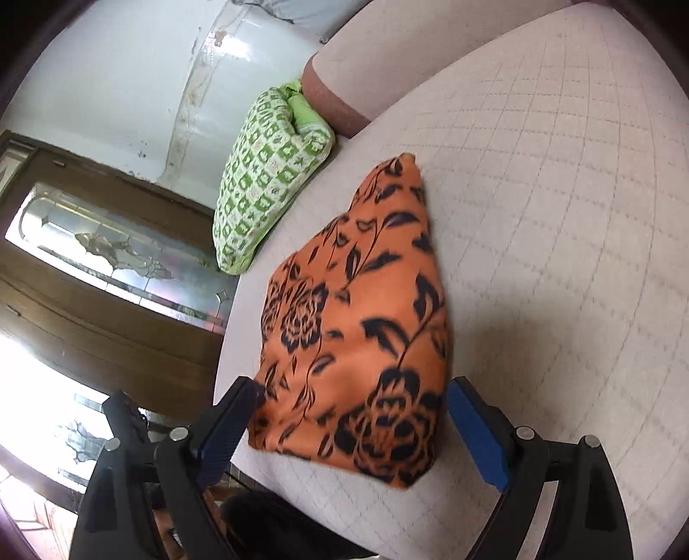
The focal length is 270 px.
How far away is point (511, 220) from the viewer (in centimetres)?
17.3

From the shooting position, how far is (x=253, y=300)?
64.7cm

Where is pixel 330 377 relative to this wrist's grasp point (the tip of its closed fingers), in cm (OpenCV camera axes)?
(-1.4, 2.1, 6.3)

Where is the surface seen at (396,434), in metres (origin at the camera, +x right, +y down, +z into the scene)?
(0.026, 0.072, 0.129)

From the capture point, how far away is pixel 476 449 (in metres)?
0.078

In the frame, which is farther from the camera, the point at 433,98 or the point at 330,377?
the point at 433,98

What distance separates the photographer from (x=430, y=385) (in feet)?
0.467

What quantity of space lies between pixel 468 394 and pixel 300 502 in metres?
0.273

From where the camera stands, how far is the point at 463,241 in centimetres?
20.6

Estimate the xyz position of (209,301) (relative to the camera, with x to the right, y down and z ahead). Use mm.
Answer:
(-666, 7, 1153)

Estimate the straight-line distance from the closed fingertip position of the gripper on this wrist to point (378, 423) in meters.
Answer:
0.037

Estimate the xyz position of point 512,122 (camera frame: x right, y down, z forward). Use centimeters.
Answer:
(17.3, -18.7, 19.3)

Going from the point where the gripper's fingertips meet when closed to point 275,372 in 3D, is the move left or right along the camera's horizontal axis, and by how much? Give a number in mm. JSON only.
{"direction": "left", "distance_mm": 77}

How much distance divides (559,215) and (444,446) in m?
0.185

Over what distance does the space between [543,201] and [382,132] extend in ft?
1.215

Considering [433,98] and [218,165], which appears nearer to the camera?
[433,98]

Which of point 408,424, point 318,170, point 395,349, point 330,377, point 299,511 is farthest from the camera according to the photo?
point 318,170

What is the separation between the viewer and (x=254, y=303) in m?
0.624

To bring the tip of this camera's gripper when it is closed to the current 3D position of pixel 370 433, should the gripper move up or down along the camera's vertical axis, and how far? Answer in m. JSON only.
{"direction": "down", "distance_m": 0.039}

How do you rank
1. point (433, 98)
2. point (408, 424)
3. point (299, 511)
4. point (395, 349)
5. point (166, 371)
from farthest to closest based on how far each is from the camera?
point (166, 371)
point (433, 98)
point (299, 511)
point (395, 349)
point (408, 424)

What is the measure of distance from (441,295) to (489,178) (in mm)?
132

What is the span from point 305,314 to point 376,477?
0.544 ft

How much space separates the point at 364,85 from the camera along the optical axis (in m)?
0.442

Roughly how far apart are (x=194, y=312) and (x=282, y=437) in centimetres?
112.5

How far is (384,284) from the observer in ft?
0.602

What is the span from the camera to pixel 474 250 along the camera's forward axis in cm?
19.5

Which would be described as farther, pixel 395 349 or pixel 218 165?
pixel 218 165
